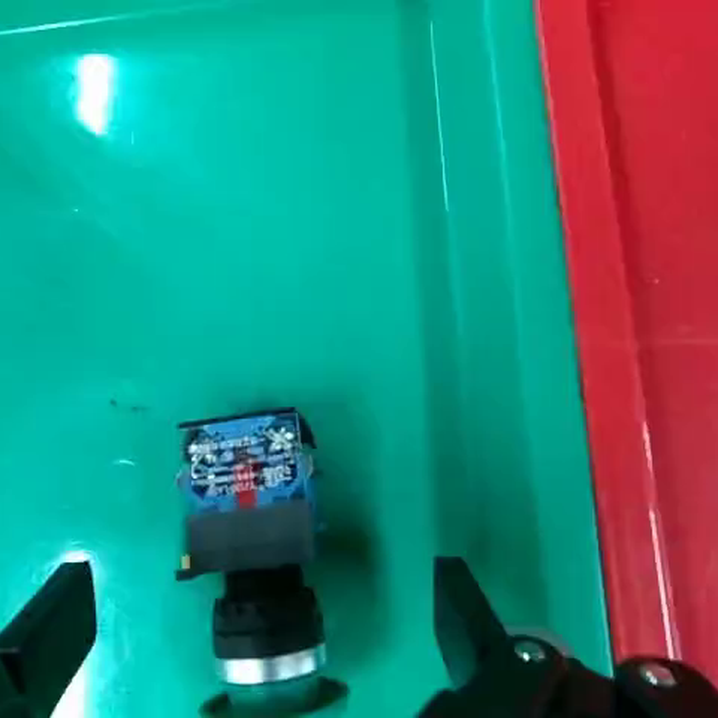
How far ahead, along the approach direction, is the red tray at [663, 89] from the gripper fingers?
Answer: 4.7 centimetres
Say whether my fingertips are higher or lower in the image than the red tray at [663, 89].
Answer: Lower
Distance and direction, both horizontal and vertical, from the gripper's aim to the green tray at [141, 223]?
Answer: Left by 4.7 centimetres and up by 9.7 centimetres
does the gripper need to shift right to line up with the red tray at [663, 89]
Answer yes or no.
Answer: Yes
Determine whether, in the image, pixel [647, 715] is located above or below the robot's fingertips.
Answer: Below
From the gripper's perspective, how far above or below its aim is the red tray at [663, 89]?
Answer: Up by 13.9 centimetres
